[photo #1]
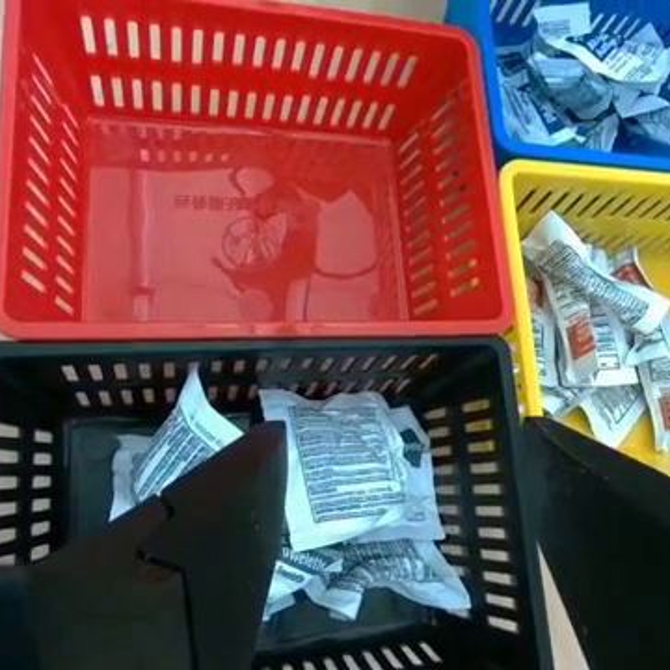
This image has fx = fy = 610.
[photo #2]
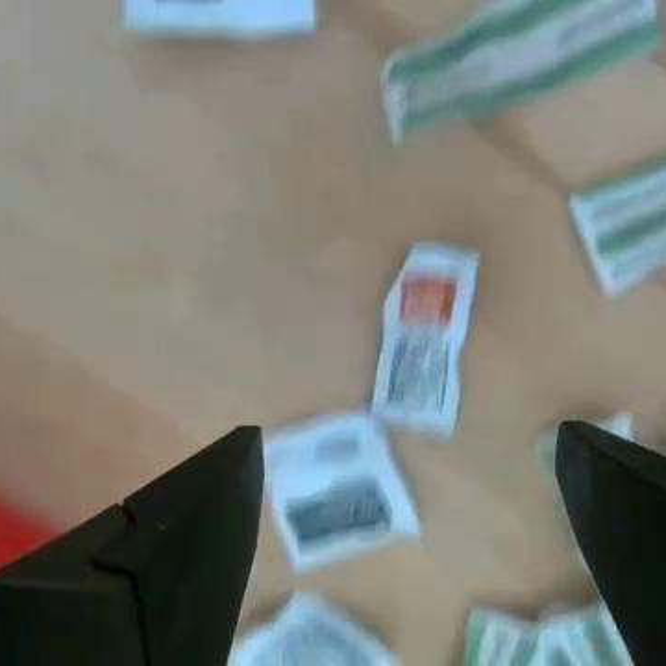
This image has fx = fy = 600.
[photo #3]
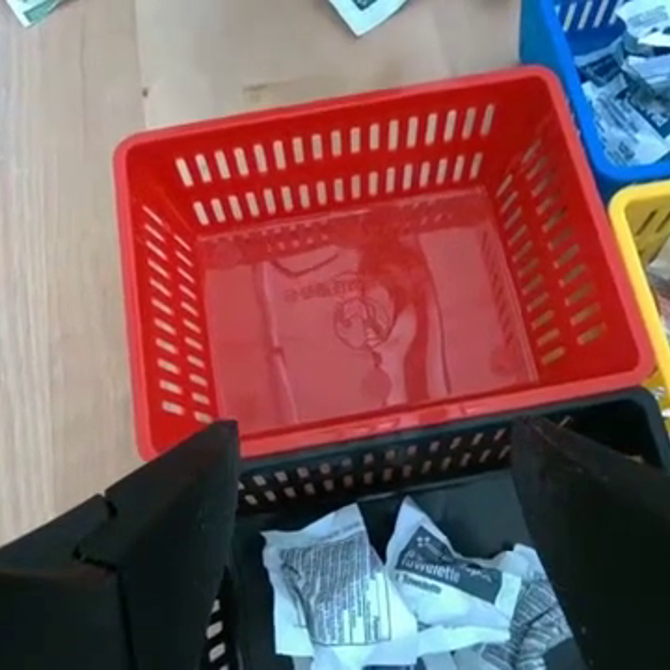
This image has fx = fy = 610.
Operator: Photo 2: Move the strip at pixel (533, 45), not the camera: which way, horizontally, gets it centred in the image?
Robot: left
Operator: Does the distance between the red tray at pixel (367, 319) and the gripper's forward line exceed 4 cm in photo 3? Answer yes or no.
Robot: no
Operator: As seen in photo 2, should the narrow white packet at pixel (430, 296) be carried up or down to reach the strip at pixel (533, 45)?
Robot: up
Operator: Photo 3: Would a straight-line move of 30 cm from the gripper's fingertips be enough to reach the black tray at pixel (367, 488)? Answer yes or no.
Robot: yes
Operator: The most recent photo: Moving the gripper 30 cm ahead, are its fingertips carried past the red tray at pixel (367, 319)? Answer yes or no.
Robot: yes
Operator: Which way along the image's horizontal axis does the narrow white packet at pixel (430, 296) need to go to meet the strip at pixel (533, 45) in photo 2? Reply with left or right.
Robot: right
